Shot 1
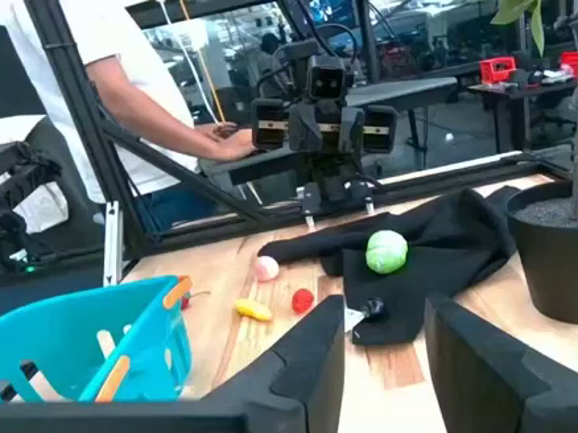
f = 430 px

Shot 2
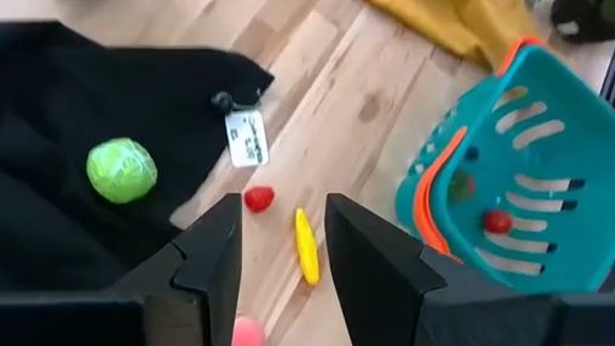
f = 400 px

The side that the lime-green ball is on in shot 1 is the right.
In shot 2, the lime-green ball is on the left.
